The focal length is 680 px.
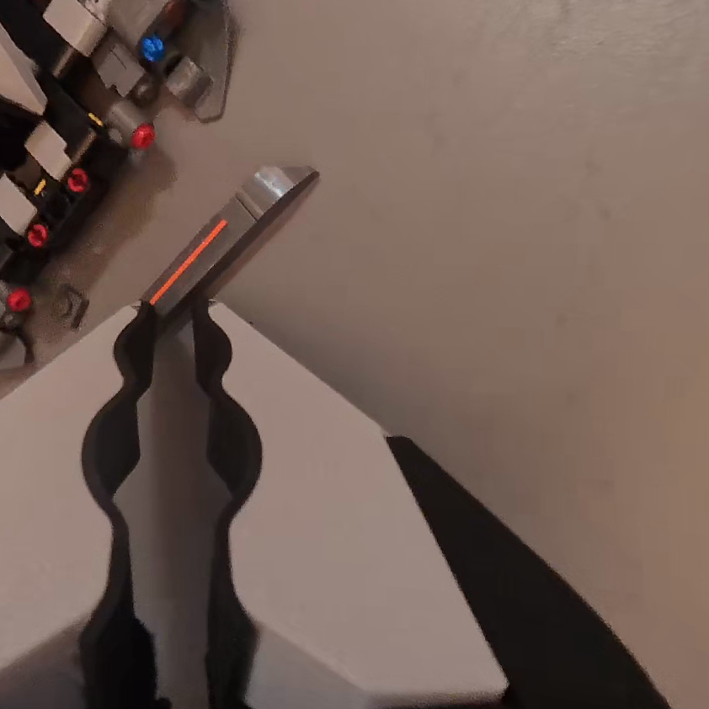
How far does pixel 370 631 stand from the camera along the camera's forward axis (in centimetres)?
7.1

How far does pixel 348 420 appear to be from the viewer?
0.332 feet

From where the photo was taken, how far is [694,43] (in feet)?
0.425

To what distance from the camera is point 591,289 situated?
0.438 ft

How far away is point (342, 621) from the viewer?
71mm
